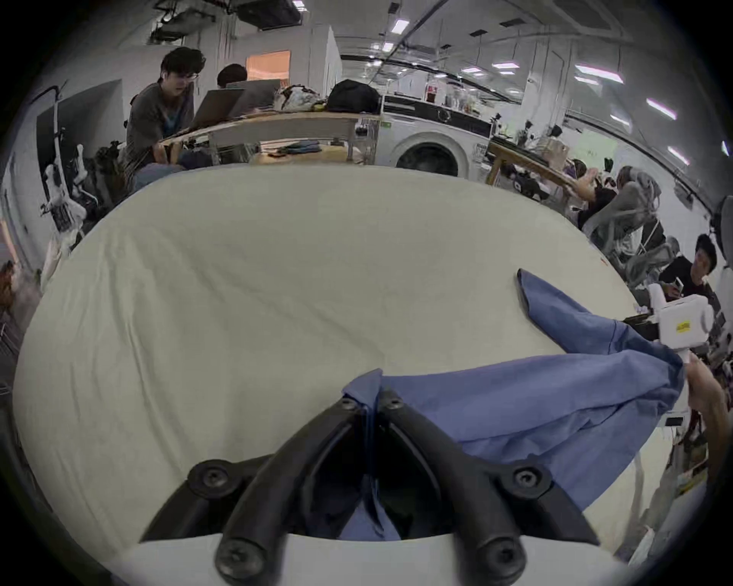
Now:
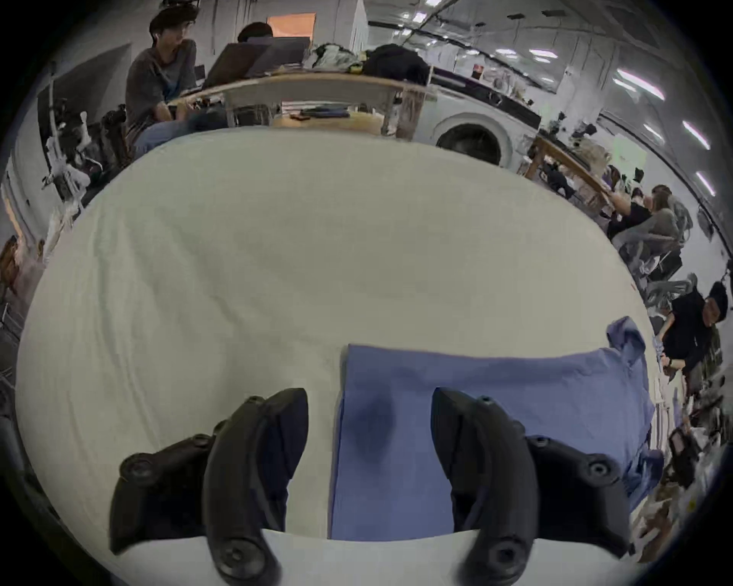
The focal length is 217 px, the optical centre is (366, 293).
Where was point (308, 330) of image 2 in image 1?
[258, 286]
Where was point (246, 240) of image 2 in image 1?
[225, 241]
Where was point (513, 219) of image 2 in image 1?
[449, 212]
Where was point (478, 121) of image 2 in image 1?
[432, 139]
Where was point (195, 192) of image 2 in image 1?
[188, 214]
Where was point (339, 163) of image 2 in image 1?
[299, 187]
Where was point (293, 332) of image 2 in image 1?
[248, 287]
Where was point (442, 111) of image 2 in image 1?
[397, 135]
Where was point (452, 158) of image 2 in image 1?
[401, 174]
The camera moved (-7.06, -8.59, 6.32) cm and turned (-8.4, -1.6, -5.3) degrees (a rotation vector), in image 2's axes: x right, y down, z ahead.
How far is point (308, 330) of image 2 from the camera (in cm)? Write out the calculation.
In image 1: (258, 286)
Lens distortion: too large to triangulate
Depth ≈ 17.3 cm
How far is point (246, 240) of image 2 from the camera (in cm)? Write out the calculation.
In image 1: (225, 241)
Lens distortion: too large to triangulate
Depth ≈ 21.9 cm
